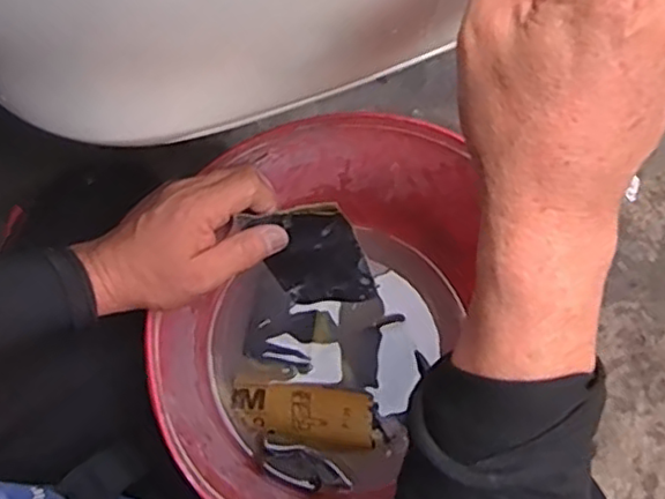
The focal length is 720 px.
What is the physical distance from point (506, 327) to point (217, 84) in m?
0.181

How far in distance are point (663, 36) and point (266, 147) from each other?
33.2cm

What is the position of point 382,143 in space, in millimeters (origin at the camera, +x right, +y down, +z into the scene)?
(39, -82, 562)

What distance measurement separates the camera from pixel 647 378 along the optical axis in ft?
2.824

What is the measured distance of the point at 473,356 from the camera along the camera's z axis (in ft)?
0.955

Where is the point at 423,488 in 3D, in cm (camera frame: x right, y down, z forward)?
(4.0, 10.5, 31.8)

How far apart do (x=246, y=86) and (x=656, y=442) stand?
0.709 metres

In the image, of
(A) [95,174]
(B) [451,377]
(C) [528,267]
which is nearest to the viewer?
(C) [528,267]

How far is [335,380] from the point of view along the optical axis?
2.344 feet

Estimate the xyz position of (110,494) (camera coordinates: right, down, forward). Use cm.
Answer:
(-15.0, 16.6, 48.2)

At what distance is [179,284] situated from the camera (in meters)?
0.448

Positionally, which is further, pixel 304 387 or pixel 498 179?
pixel 304 387

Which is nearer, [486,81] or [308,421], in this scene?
[486,81]

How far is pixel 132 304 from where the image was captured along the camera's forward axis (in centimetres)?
45.7

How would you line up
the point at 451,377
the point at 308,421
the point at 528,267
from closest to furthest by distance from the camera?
the point at 528,267 < the point at 451,377 < the point at 308,421

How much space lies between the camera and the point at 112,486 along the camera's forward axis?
485 millimetres

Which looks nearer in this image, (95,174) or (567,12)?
(567,12)

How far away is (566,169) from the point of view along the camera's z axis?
0.258 metres

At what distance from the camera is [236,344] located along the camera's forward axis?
74.2 cm

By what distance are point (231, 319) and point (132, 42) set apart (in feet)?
1.564

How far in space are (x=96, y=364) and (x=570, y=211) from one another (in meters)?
0.384

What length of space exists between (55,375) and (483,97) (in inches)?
15.52

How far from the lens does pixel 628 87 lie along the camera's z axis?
0.817ft
